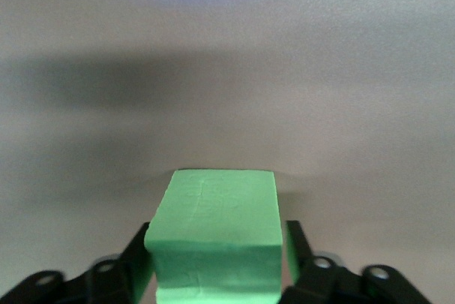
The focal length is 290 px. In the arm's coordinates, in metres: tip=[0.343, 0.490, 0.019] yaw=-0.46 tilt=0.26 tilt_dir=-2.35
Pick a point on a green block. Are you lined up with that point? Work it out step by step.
Green block: at (214, 236)
Going straight down, the gripper lands at: (222, 230)
Error right in the image ≈ 0.001 m
Error up in the image ≈ 0.026 m (measured parallel to the ground, though from here the point appears below the landing spot)
Image right, in the arm's axes = (cos(yaw), sin(yaw)) = (cos(-0.46), sin(-0.46)) = (0.896, -0.444)
Image up, in the arm's axes = (-sin(yaw), cos(yaw)) = (0.444, 0.896)
Move = error right × image right + error up × image up = 0.001 × (0.896, -0.444) + 0.026 × (0.444, 0.896) = (0.012, 0.023) m
Goal = tip + move = (0.343, 0.490) + (0.012, 0.023) = (0.355, 0.513) m
Length of the move = √(0.012² + 0.023²) = 0.026 m
Lined up (within 0.02 m)? 0.026 ≥ 0.02, so no
